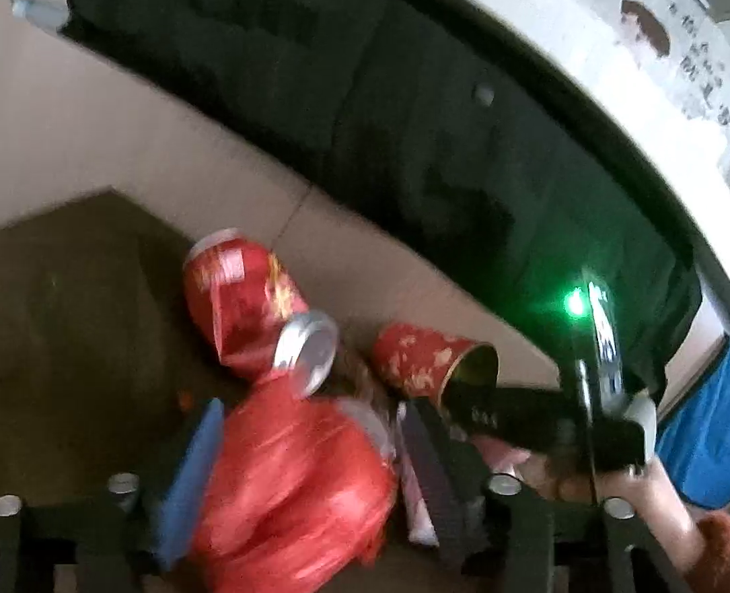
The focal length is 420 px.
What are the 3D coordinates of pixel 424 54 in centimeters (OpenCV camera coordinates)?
(4.8, -17.3, 26.1)

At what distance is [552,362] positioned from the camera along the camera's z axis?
0.362 m

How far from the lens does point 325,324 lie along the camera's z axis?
0.251 meters

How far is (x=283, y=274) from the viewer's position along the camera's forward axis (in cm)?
27.5

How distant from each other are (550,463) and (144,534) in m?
0.213

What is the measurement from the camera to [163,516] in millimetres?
63

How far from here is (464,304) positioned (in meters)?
0.346

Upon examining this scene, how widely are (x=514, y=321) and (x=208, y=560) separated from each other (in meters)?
0.306

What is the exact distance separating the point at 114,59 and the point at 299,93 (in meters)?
0.191

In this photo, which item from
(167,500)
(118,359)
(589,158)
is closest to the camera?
(167,500)

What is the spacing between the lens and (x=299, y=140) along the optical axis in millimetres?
287

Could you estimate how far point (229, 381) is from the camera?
0.763ft

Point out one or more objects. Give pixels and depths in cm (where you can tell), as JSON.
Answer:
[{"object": "crumpled red plastic bag", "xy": [297, 512]}, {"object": "blue bin", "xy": [714, 431]}, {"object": "crushed red can", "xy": [237, 303], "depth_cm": 23.6}, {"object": "red paper cup", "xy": [418, 357], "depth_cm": 28.8}, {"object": "black cloth", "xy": [378, 75], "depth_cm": 26.6}]

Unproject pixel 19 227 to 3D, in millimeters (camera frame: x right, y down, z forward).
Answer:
(-228, -47, 203)

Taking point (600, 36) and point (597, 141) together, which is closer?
point (600, 36)

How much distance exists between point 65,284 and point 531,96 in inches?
13.70

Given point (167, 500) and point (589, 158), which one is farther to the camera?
point (589, 158)

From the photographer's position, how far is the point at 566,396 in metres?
0.204
